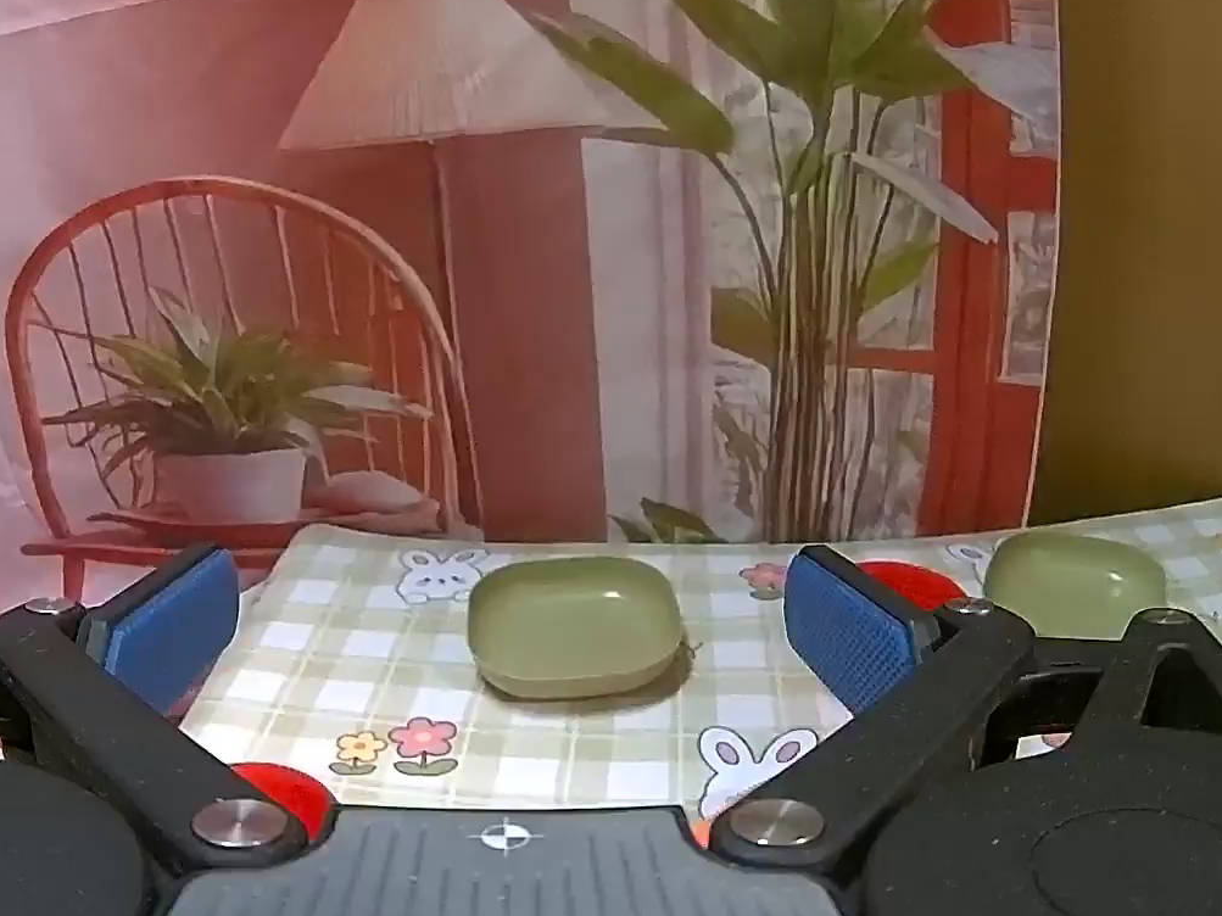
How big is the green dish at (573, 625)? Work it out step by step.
True span ≈ 15.0 cm
Edge pixels: (466, 639), (684, 620)
Span in the image = √((684 - 466)² + (639 - 620)²) = 219 px
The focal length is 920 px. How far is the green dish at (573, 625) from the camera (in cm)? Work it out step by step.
Depth = focal length × true span / span in the image = 920 × 15.0 / 219 = 63.0 cm
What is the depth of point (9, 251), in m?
0.69
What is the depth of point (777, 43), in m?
0.62
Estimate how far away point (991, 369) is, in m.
0.69
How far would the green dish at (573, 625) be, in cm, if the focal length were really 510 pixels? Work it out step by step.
Depth = focal length × true span / span in the image = 510 × 15.0 / 219 = 34.9 cm
